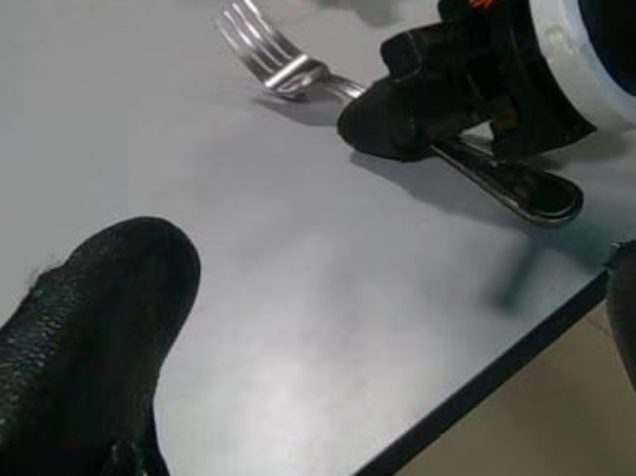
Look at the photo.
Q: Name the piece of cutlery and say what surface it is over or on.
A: A fork, at a pale tabletop
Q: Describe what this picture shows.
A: A black robotic gripper with a white band is at a silver fork over a pale, dark-edged table, with another black finger-like part at the lower left.
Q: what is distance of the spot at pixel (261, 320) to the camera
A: 23.4 centimeters.
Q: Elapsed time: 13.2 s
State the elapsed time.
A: The elapsed time is 13.2 s.
